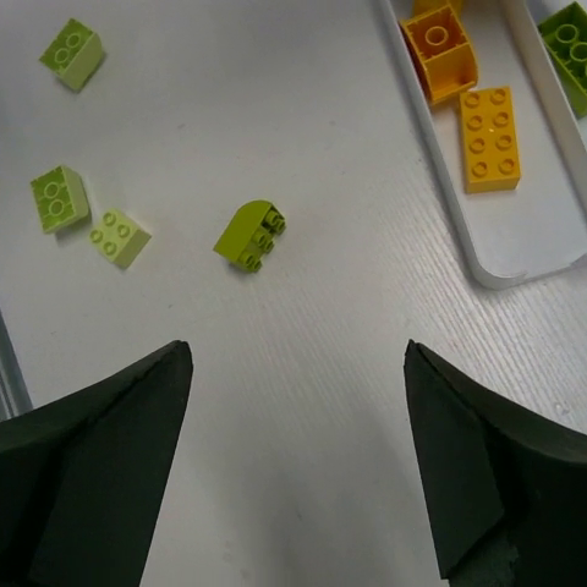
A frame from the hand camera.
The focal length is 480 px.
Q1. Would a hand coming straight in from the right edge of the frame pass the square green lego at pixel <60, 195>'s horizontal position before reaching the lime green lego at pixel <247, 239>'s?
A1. no

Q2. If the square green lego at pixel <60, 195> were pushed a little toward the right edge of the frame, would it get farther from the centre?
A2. no

